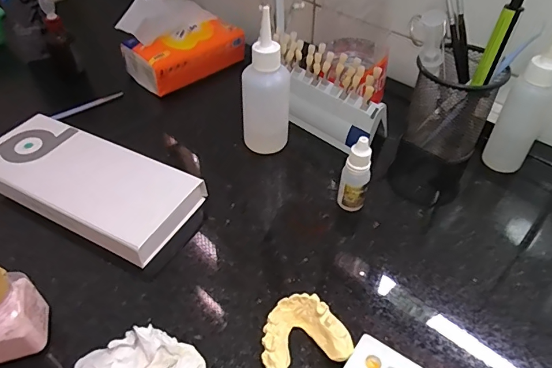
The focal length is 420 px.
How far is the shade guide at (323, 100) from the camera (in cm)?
45.6
